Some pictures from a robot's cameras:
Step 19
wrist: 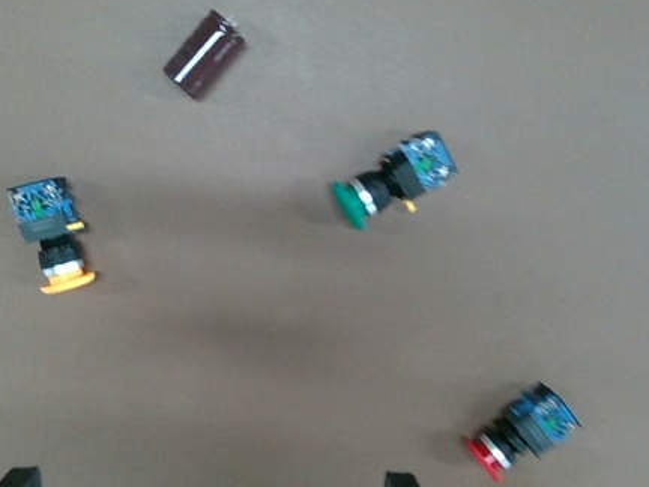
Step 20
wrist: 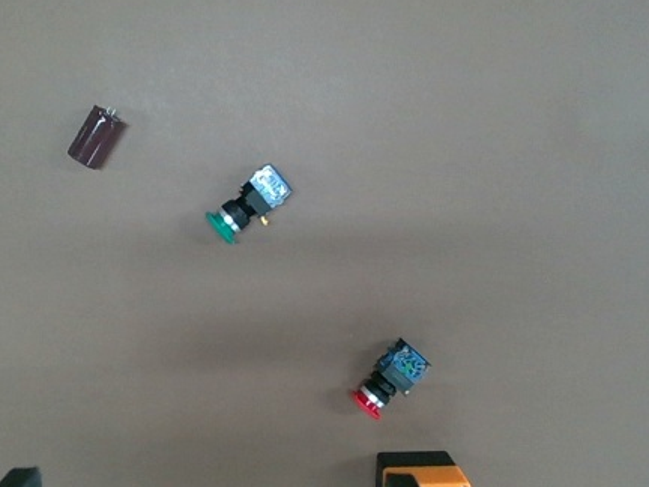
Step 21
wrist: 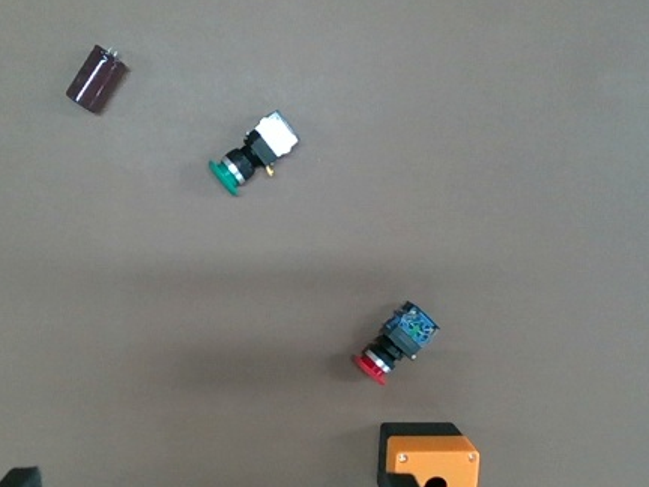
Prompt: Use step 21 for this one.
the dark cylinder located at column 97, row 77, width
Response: 33 mm

